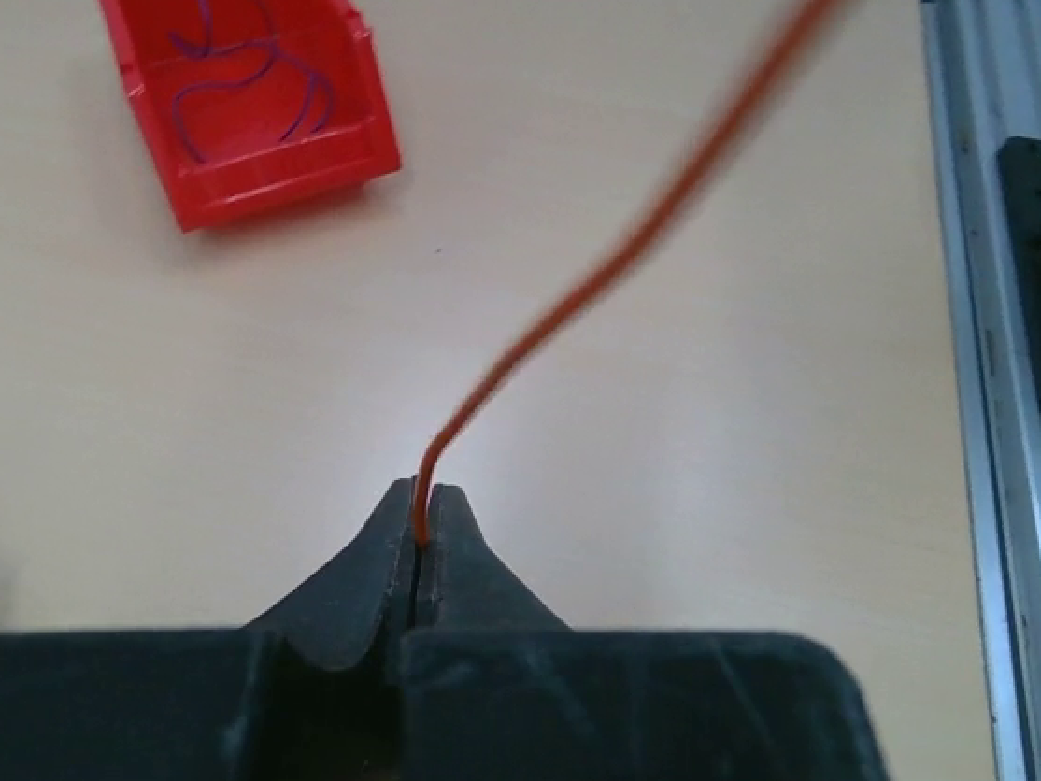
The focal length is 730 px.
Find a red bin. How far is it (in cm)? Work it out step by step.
Pixel: (286, 165)
Opposite edges: (127, 102), (369, 29)
Apparent size = √((369 - 127)² + (102 - 29)²) = 253 px
Physical size ≈ 12.1 cm
Distance = focal length × physical size / apparent size = 730 × 12.1 / 253 = 34.9 cm
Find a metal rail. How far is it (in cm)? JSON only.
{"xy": [976, 331], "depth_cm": 38.7}
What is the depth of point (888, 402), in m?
0.358
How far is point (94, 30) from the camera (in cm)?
47.6
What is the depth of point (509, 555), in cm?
31.3
